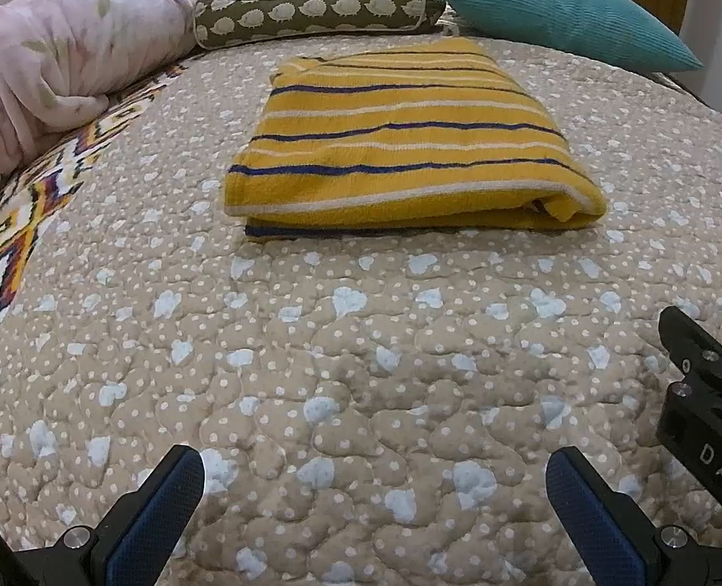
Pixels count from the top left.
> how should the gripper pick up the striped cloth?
pinch a folded edge and lift gently
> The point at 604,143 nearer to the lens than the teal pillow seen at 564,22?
yes
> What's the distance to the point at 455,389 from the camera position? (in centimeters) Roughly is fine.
about 15 cm
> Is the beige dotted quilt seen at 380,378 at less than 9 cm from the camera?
no
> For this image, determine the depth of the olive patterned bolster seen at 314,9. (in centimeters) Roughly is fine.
about 52 cm
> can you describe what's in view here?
a folded yellow cloth with navy and white stripes sits on a beige quilt covered in pale dots and blotches. behind it are an olive patterned cushion and a teal one, with some bunched pale pink fabric off to the left. dark gripper fingers poke in from the bottom of the frame.
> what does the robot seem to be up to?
probably folding or picking up a cloth
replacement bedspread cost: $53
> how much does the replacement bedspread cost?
the replacement bedspread costs $53.
